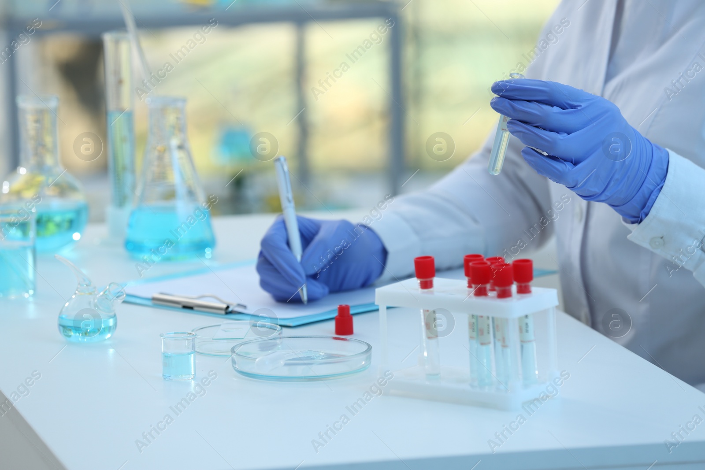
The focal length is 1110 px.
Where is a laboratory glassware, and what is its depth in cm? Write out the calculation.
Position in the image: (120, 130)
Endpoints: (117, 31), (121, 239)
Apparent size = √((121 - 117)² + (239 - 31)²) = 208 px
True size ≈ 24.1 cm
Distance = focal length × true size / apparent size = 1110 × 24.1 / 208 = 128.6 cm
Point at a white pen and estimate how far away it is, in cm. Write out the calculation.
Position in the image: (290, 212)
Endpoints: (278, 156), (305, 303)
Apparent size = √((305 - 278)² + (303 - 156)²) = 149 px
True size ≈ 14.3 cm
Distance = focal length × true size / apparent size = 1110 × 14.3 / 149 = 106.5 cm
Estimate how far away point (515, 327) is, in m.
0.796
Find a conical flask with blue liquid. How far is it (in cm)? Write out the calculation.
Position in the image: (170, 192)
Endpoints: (165, 96), (171, 258)
Apparent size = √((171 - 165)² + (258 - 96)²) = 162 px
True size ≈ 17.6 cm
Distance = focal length × true size / apparent size = 1110 × 17.6 / 162 = 120.6 cm
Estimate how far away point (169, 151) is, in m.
1.204
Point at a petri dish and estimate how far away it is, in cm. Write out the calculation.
Position in the image: (301, 357)
Endpoints: (231, 360), (372, 356)
Apparent size = √((372 - 231)² + (360 - 356)²) = 141 px
True size ≈ 11.0 cm
Distance = focal length × true size / apparent size = 1110 × 11.0 / 141 = 86.6 cm
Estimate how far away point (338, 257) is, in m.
1.087
